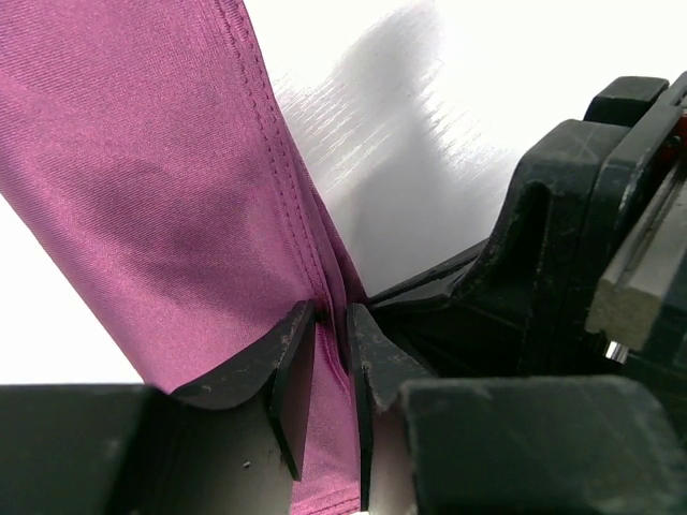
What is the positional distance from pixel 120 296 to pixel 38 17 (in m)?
0.082

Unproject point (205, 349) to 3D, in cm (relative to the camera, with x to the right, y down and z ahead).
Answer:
(-5.2, 3.1, 15.3)

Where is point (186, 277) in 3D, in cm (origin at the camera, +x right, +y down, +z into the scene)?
(-5.4, 0.5, 14.1)

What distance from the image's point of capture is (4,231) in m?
0.138

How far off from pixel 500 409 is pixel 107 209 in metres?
0.131

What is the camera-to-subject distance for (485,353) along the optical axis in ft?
0.337

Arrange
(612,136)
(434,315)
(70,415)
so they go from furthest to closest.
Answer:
(434,315)
(612,136)
(70,415)

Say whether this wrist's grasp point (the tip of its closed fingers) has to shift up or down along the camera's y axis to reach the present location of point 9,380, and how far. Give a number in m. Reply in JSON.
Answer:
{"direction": "down", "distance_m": 0.027}

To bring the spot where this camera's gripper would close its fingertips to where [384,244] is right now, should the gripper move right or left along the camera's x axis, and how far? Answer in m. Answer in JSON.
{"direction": "right", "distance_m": 0.021}

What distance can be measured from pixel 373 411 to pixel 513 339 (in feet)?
0.139

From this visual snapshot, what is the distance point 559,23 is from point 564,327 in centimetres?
14.2

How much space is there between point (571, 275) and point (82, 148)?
0.130m

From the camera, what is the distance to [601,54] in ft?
0.551

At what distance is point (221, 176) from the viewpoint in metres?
0.130

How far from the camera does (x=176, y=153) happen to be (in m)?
0.126

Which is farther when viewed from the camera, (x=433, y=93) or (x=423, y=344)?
(x=433, y=93)

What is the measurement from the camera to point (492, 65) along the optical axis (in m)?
0.159

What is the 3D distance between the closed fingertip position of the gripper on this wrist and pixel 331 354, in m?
0.018

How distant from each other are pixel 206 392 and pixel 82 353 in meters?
0.115

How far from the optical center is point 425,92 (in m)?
0.157

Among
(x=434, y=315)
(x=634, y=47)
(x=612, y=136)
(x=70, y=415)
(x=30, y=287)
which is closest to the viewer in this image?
(x=70, y=415)

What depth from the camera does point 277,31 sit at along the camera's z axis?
0.139 meters

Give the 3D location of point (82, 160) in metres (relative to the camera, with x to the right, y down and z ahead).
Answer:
(-0.077, -0.030, 0.122)

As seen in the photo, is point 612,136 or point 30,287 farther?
point 30,287

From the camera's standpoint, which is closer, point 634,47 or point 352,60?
point 352,60

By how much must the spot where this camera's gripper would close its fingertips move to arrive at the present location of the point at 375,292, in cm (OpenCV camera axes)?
(1.8, -0.4, 2.9)

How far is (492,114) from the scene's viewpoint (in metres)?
0.165
